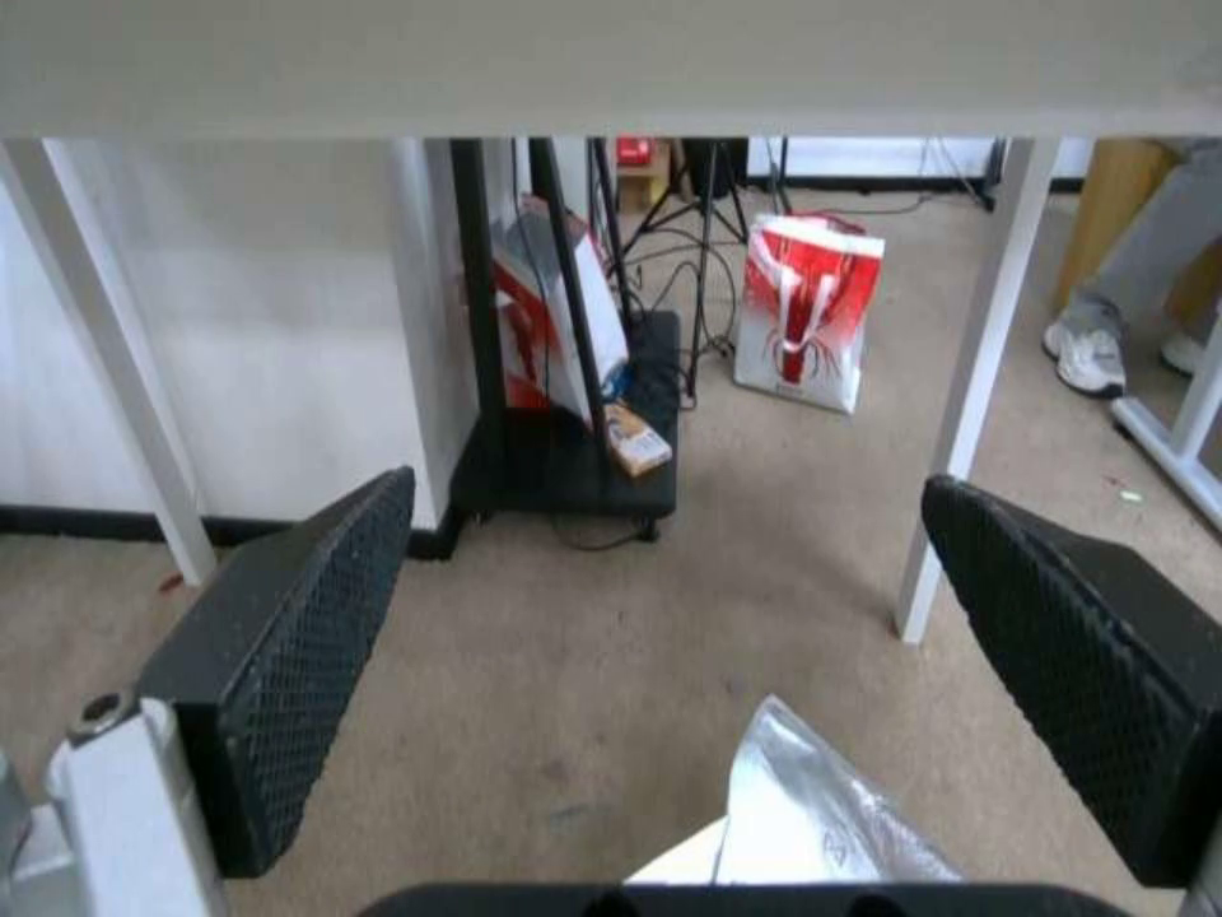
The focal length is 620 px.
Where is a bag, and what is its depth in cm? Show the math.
Pixel: (812, 265)
Opposite edges: (743, 298), (863, 319)
Size in pixels = √((863 - 743)² + (319 - 298)²) = 122 px
Real size ≈ 26.2 cm
Depth = focal length × real size / size in pixels = 620 × 26.2 / 122 = 133.1 cm
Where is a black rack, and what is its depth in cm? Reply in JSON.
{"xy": [528, 460], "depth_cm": 117.8}
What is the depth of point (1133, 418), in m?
1.325
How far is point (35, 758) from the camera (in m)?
0.854
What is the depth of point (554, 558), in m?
1.107
